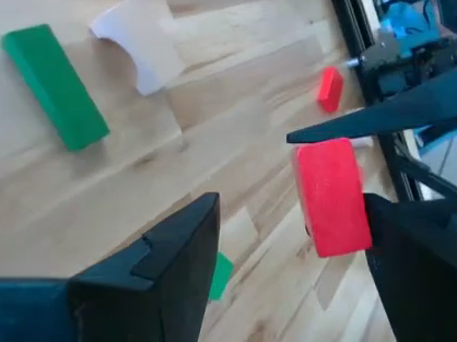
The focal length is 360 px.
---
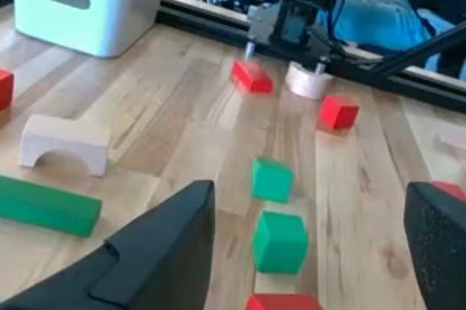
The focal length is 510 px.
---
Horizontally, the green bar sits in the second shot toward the left.
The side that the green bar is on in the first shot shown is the left.
